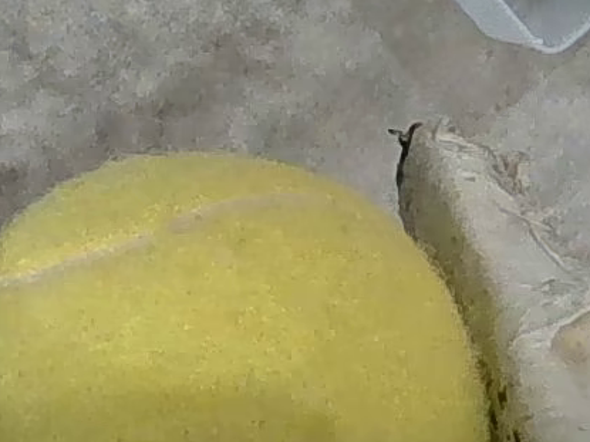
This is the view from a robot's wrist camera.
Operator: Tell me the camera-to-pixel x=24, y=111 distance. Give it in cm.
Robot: Around 51.3 centimetres.
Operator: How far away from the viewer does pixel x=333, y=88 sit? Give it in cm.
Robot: Around 53.8 centimetres.
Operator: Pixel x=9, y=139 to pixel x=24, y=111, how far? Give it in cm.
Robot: Around 1.9 centimetres.
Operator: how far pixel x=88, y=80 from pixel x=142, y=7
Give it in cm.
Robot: Around 5.2 centimetres.
